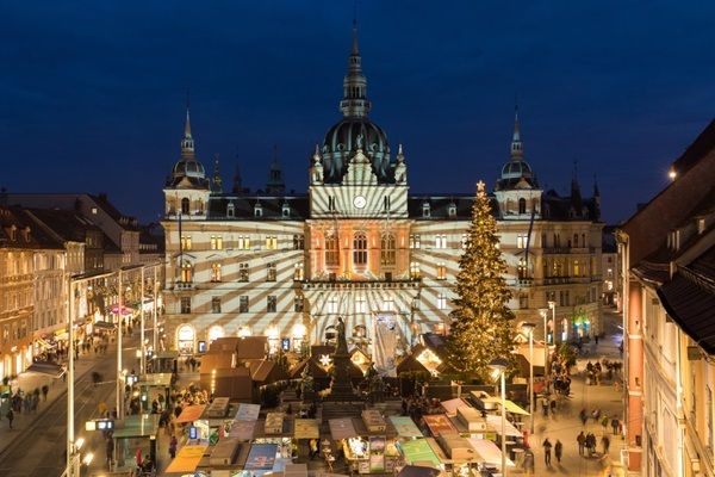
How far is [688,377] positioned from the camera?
20484 millimetres

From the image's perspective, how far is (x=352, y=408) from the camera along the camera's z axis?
153 ft

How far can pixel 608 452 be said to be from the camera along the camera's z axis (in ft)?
133

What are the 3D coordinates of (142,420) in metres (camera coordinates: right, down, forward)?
(-8.97, 7.58, 36.84)

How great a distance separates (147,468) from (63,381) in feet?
99.0

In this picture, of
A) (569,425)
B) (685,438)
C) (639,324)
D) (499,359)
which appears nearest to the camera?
(685,438)

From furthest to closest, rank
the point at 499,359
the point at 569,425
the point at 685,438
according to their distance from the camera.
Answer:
the point at 569,425, the point at 499,359, the point at 685,438

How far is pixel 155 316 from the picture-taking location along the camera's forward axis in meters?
61.6

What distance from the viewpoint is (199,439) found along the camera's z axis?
37219 mm

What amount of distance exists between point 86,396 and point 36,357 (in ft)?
58.5

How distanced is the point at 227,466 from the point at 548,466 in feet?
48.8

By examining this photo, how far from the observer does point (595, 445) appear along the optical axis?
134 feet

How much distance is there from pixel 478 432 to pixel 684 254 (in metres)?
16.9

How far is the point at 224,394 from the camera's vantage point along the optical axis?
46.5 metres

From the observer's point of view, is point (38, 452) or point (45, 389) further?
point (45, 389)

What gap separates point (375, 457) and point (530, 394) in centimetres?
1452

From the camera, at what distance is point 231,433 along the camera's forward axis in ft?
117

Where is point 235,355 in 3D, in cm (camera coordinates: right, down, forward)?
(-775, 745, 5606)

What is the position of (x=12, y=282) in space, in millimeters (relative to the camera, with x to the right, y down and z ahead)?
(-25925, 3269, 66375)

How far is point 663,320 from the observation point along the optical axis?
26531 millimetres

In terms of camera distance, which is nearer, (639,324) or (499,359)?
(499,359)

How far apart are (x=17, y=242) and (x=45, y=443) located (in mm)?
29054

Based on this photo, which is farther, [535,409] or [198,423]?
[535,409]
